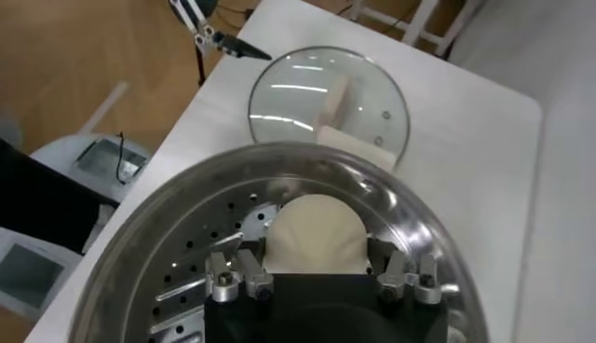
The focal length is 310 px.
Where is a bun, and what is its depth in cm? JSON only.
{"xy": [317, 231], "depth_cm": 22.9}
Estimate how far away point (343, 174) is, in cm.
29.6
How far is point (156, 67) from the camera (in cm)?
142.8
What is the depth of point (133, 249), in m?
0.25
